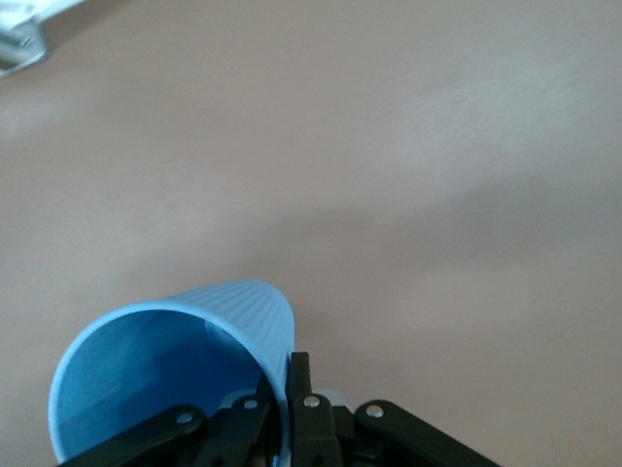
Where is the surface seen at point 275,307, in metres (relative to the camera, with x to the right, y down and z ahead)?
(-0.025, 0.048, 0.250)

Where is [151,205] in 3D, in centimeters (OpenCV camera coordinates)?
(-18.1, -3.3, 41.9)

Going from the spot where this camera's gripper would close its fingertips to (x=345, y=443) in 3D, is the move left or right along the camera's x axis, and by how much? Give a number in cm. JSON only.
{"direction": "right", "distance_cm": 2.0}

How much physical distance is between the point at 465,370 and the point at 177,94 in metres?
0.416

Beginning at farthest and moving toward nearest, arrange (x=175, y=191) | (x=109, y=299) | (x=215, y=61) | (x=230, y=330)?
1. (x=109, y=299)
2. (x=175, y=191)
3. (x=215, y=61)
4. (x=230, y=330)

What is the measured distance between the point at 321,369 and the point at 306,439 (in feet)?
1.118

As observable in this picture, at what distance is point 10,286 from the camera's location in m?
0.474

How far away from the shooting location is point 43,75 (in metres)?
0.412

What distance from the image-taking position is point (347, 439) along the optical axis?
10.7cm

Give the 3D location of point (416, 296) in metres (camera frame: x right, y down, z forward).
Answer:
(0.106, 0.063, 0.386)

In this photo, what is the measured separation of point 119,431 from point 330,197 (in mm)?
278

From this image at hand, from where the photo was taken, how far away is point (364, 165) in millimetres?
373

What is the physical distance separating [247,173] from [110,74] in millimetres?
184

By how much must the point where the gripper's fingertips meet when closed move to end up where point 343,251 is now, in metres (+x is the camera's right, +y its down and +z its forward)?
(0.042, -0.043, 0.227)

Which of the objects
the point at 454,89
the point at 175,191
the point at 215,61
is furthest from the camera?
the point at 175,191

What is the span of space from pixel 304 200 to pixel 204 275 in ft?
0.472

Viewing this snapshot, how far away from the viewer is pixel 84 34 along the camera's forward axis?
1.300 ft

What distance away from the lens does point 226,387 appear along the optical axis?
20.9 centimetres

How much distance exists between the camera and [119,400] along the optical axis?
15.6cm

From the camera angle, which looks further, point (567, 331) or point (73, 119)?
point (73, 119)

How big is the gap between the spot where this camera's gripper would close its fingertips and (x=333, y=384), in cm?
27.9

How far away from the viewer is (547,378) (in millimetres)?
377

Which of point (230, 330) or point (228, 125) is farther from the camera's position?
point (228, 125)

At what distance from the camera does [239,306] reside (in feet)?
0.595

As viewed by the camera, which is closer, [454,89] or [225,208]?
[454,89]

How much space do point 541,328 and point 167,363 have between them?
1.154 ft

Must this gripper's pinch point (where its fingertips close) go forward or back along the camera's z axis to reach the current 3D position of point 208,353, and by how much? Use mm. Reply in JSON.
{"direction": "forward", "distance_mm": 55}
